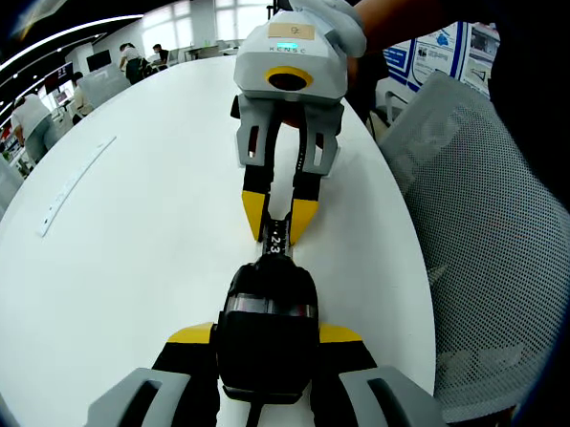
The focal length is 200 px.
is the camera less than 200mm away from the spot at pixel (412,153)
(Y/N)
N.
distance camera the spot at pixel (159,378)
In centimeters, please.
Roughly 4.2cm.
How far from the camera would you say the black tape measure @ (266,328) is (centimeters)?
Roughly 7.2cm.
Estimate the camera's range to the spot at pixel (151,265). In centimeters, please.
Roughly 16.5cm.
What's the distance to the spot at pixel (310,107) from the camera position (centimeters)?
Roughly 14.5cm.
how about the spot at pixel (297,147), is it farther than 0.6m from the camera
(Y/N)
N.
